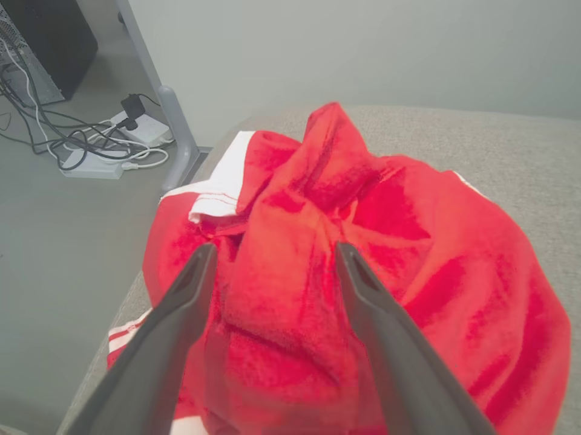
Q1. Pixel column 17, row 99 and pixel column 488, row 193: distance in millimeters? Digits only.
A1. 1455

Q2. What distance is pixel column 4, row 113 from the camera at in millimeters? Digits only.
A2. 1120

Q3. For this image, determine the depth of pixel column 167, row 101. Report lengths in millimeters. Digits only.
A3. 667

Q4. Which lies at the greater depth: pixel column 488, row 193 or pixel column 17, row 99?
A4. pixel column 17, row 99

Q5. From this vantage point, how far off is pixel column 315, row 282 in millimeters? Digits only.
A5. 98

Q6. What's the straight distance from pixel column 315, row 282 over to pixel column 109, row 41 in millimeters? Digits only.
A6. 1930

